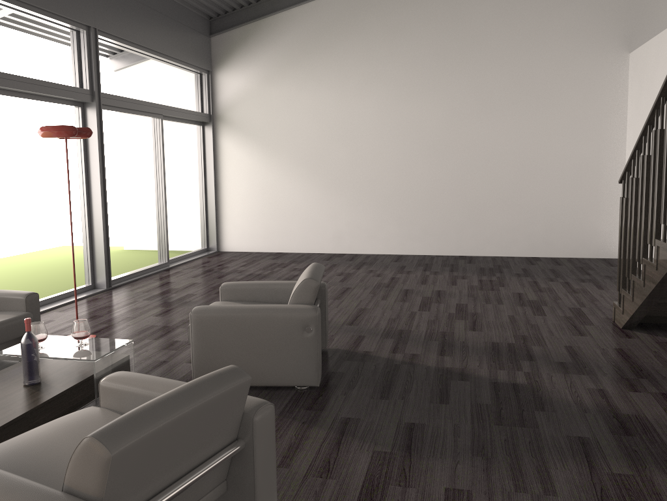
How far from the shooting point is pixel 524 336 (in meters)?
4.82

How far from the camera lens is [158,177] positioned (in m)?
8.41

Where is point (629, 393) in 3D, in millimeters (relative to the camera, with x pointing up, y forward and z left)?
(-1025, 3595, -1844)

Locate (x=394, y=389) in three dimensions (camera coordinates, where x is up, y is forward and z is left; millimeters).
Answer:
(-1036, 3705, -391)

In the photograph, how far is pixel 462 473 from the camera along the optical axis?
2.69 metres

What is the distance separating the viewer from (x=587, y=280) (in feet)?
23.2

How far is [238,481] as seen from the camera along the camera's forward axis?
2.18 meters

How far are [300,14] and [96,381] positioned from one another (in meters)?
7.49

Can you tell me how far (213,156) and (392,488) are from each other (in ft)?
26.2

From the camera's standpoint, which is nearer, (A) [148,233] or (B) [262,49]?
(B) [262,49]

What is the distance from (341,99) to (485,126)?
2319mm

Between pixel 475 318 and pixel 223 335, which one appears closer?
pixel 223 335

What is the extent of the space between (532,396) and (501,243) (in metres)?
5.71

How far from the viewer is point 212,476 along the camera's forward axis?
209cm

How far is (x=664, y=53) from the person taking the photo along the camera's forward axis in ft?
22.6

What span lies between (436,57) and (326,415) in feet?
22.8

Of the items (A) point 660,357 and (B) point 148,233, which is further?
(B) point 148,233

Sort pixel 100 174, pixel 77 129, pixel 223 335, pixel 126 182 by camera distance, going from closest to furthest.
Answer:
pixel 223 335
pixel 77 129
pixel 100 174
pixel 126 182

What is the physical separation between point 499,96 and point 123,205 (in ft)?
22.1

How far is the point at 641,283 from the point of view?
4394 millimetres

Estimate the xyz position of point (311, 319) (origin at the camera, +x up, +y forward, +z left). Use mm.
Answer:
(-574, 3640, 138)

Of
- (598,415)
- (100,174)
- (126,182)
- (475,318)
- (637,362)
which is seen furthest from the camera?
(126,182)

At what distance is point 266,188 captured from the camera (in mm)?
9801
